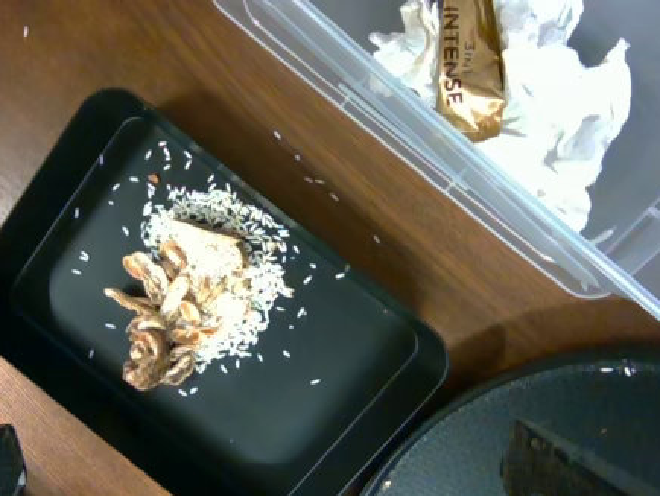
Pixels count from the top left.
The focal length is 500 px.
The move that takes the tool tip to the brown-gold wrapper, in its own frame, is 11 cm to the right, 6 cm up and 23 cm forward.
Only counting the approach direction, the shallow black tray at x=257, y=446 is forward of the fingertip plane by 19 cm.
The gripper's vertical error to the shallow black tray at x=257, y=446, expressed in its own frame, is 19 cm down.
